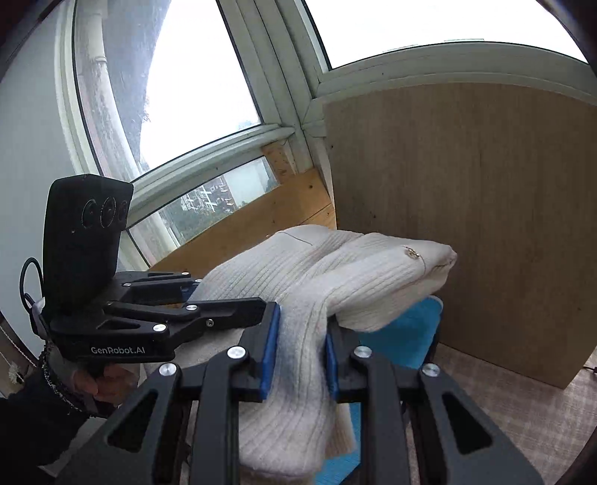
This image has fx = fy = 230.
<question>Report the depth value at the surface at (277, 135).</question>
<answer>about 43 cm</answer>
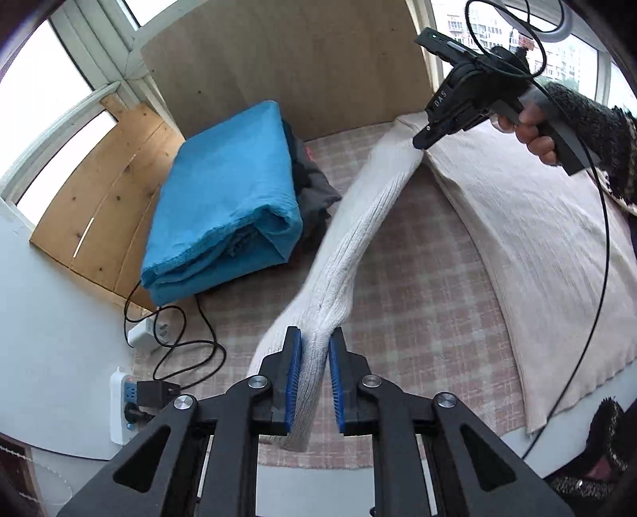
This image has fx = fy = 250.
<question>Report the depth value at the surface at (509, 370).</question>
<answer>about 18 cm</answer>
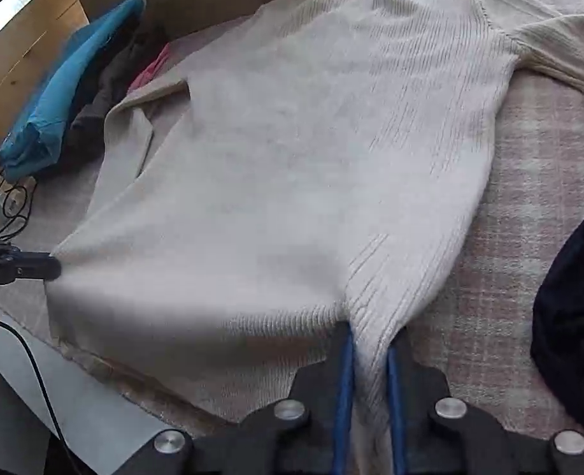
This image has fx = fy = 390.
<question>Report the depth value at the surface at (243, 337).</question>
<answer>about 18 cm</answer>
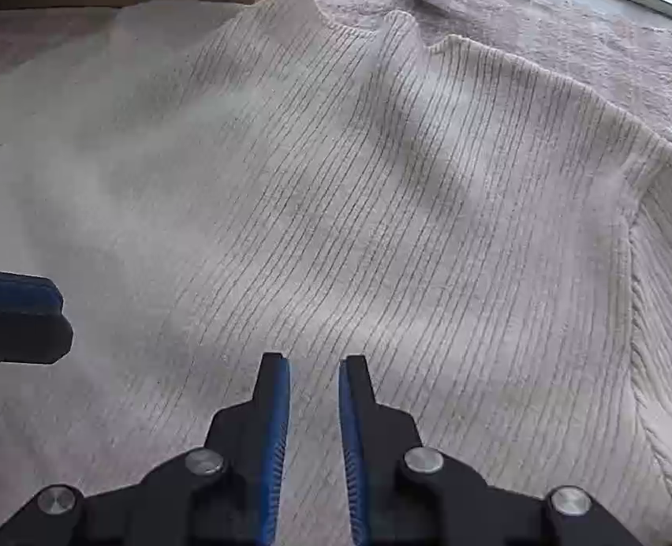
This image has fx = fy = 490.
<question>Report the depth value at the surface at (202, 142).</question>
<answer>about 22 cm</answer>
